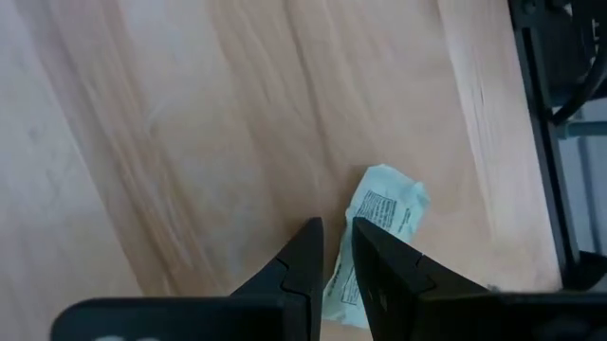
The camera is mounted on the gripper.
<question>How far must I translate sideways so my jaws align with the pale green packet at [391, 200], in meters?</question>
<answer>My estimate is 0.020 meters right.</answer>
